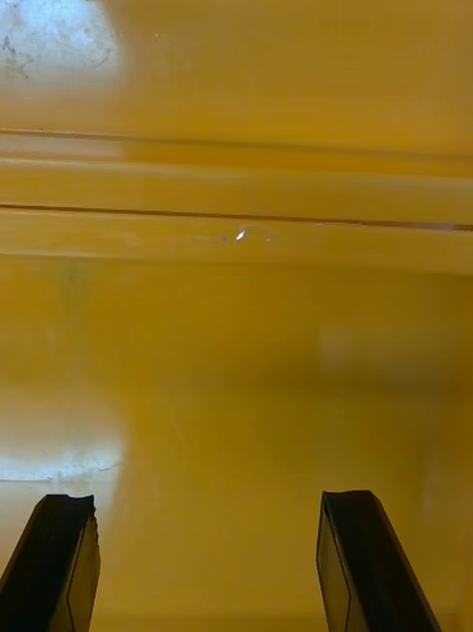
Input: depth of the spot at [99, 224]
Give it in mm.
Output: 153 millimetres
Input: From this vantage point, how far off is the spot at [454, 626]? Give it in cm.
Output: 32.3 centimetres
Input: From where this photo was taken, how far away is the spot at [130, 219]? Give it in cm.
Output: 15.3 centimetres
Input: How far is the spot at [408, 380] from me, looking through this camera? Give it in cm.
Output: 25.8 centimetres
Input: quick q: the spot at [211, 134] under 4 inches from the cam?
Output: no
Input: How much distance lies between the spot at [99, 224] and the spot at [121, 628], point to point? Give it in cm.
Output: 26.0 centimetres
